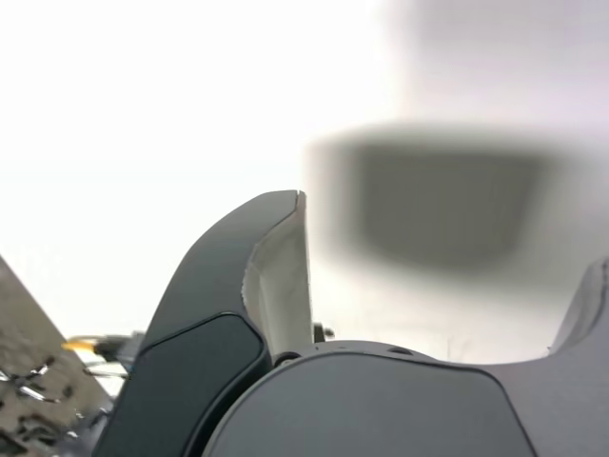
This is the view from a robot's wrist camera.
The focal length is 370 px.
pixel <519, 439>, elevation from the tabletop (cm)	15
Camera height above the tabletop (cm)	18
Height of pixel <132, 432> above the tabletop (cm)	16
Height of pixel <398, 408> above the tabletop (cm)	15
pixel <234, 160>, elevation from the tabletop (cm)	0
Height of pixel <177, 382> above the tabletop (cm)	15
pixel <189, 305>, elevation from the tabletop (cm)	14
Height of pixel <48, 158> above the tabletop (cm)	0
